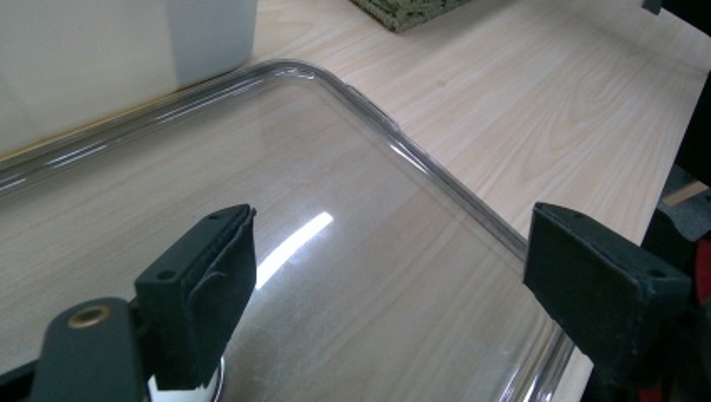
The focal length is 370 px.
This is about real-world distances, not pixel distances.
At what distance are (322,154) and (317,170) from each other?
0.01 metres

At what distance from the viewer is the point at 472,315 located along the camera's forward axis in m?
0.15

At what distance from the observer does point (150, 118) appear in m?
0.16

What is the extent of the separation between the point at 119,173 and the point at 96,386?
0.12 metres

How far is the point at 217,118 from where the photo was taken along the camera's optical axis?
175 mm

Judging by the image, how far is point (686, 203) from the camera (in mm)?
1284

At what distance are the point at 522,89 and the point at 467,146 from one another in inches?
3.43

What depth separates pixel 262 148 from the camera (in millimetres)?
173

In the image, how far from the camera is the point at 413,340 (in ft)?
0.46

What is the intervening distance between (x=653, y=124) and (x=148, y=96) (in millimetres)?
345

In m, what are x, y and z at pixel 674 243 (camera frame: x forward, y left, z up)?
(0.321, -0.283, -0.038)

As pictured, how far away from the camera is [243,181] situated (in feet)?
0.53

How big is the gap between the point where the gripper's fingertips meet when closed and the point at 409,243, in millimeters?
54

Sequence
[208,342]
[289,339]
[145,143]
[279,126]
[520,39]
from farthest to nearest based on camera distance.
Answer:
[520,39] > [279,126] > [145,143] > [289,339] > [208,342]

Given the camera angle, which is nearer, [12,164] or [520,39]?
[12,164]

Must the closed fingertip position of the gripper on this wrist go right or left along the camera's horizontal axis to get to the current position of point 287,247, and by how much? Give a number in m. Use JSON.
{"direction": "left", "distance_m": 0.038}

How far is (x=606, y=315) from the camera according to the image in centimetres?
6.7

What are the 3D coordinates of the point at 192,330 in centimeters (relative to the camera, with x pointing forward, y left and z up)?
(6.5, 2.9, -2.3)

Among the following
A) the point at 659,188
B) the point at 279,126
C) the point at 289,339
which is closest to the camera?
the point at 289,339

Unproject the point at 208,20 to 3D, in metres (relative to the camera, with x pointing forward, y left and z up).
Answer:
(0.158, 0.065, 0.079)

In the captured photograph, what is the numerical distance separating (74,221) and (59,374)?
10.8 centimetres

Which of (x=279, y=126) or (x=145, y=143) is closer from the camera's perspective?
(x=145, y=143)

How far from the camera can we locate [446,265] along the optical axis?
16.3cm

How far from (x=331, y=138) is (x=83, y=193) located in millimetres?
108

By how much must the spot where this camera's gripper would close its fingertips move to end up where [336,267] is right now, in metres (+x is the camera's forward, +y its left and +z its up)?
(0.036, 0.018, -0.020)

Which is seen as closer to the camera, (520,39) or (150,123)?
(150,123)

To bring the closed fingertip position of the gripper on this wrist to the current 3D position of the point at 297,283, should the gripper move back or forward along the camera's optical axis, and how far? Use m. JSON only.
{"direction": "forward", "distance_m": 0.028}
